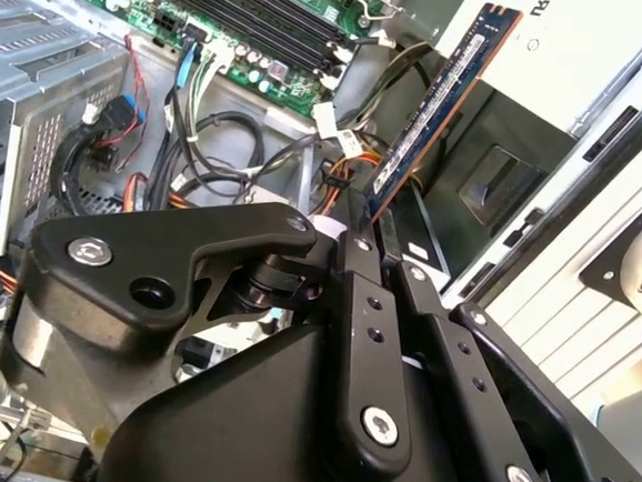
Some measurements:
Compute the depth of point (613, 260) in camera coordinates.
A) 416 mm B) 222 mm
-> A) 416 mm
How far is point (201, 196) from the ram @ (442, 103)?
A) 575 mm B) 127 mm C) 270 mm
-> C) 270 mm
Depth-wise, point (211, 121) or the ram @ (442, 103): which comes first?
A) point (211, 121) B) the ram @ (442, 103)
-> B) the ram @ (442, 103)
Give me the direct distance from point (211, 121) to point (347, 328).
A) 463 mm B) 755 mm C) 284 mm
-> C) 284 mm
Give me the direct distance from point (543, 443) to point (18, 345).
A) 103 mm B) 30 mm C) 55 mm
-> A) 103 mm
